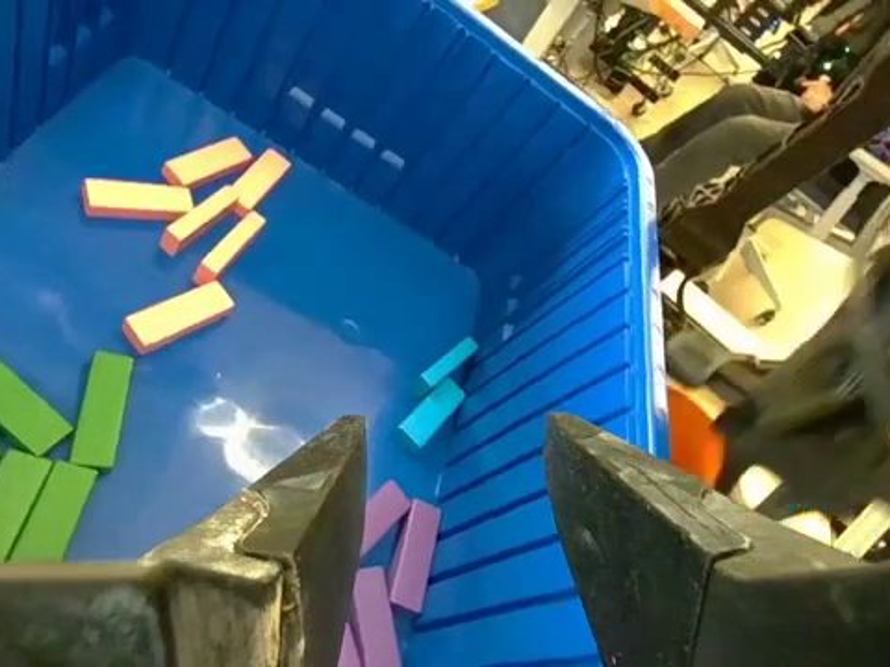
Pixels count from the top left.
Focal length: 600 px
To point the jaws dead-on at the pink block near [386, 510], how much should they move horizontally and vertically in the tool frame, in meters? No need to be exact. 0.02 m left, 0.15 m down
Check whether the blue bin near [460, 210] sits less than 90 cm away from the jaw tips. yes
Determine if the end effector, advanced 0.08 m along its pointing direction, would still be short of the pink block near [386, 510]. yes
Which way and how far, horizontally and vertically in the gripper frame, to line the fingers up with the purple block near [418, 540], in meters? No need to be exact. 0.01 m left, 0.16 m down
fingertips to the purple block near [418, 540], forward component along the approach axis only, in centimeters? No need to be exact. about 18 cm
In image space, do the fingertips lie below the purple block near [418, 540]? no
